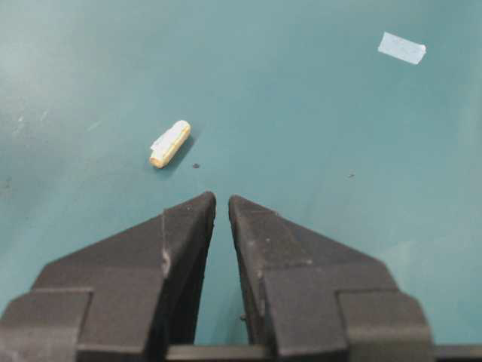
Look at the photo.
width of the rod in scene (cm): 1.1
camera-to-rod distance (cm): 22.2
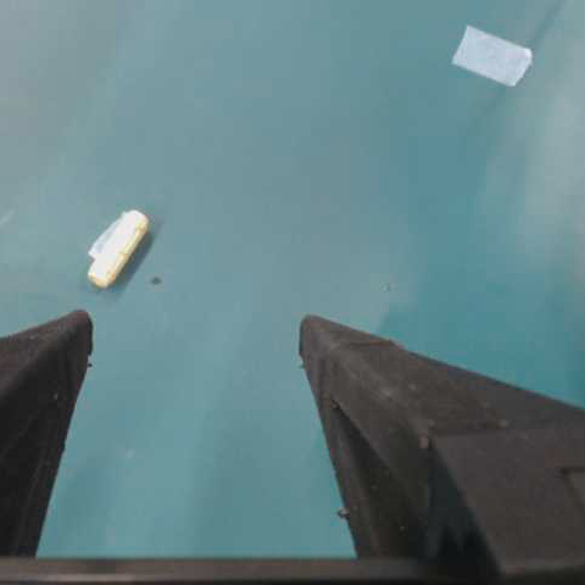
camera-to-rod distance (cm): 24.0
